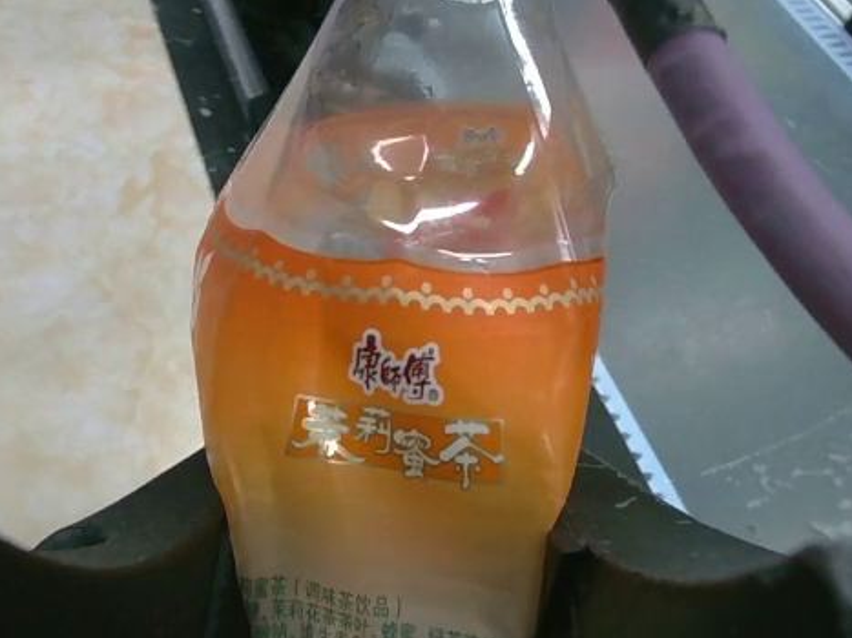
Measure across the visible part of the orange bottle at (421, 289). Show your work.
True size ≈ 4.7 cm
Opposite edges: (196, 272), (599, 304)
Size in the image = √((599 − 196)² + (304 − 272)²) = 404 px
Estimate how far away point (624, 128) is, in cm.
53.0
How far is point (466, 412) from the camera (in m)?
0.080
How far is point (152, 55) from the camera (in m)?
0.492
